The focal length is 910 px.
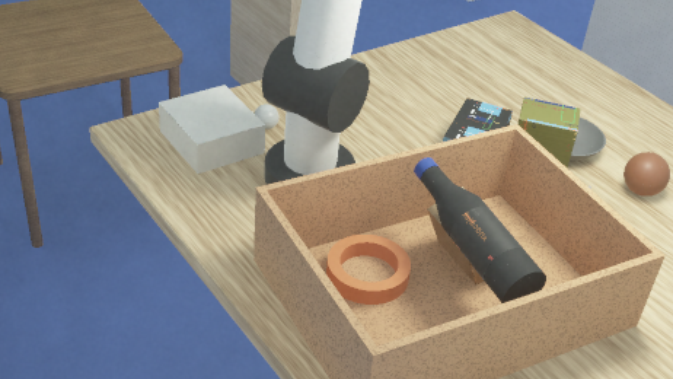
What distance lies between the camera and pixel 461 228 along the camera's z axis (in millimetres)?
1096

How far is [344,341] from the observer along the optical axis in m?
0.982

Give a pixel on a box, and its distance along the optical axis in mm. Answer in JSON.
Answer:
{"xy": [211, 129], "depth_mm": 1338}

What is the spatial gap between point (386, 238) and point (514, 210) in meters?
0.206

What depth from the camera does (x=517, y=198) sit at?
1310 millimetres

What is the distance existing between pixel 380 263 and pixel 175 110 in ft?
1.322

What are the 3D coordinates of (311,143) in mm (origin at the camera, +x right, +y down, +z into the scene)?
(-35, -63, 1264)

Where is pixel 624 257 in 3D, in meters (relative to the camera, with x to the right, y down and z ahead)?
(0.359, 0.085, 1.134)

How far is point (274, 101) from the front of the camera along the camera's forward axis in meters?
1.247

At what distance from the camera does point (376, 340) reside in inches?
43.21

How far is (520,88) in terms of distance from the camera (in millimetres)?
1606

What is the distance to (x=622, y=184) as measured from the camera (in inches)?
55.08

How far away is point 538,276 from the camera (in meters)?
1.044

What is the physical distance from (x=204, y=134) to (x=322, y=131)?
0.186 metres
